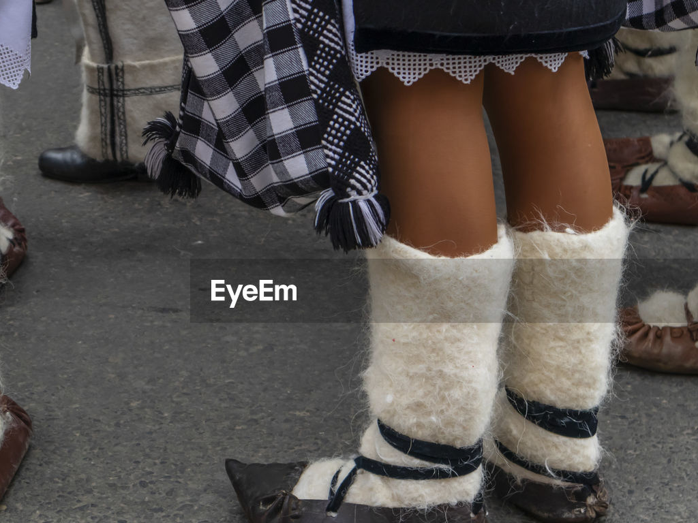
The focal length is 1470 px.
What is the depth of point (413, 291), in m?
1.358
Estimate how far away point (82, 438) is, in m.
1.687
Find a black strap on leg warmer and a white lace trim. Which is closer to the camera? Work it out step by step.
Black strap on leg warmer: pixel (418, 451), depth ≈ 142.0 cm
White lace trim: pixel (441, 61), depth ≈ 127.4 cm
Compare the depths: 127.4 < 142.0
Answer: white lace trim
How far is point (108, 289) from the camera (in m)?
2.025
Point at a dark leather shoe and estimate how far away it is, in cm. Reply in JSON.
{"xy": [356, 522], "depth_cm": 147.5}
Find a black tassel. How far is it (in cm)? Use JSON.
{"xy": [165, 161], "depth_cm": 153.6}
